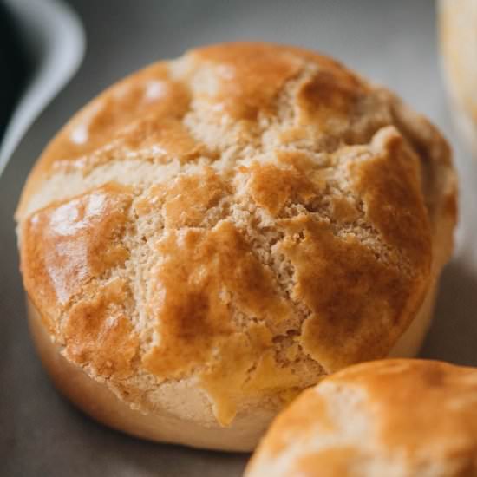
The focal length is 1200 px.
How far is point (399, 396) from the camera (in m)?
0.224
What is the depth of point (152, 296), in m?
0.254
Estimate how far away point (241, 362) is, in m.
0.252
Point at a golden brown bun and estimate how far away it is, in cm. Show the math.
Location: (235, 234)
Edges: (34, 303), (447, 161)
Size in pixels = sqrt((447 - 34)**2 + (303 - 161)**2) = 437 px
True size ~ 9.6 cm
Depth = focal length * true size / size in pixels = 1200 * 9.6 / 437 = 26.4 cm
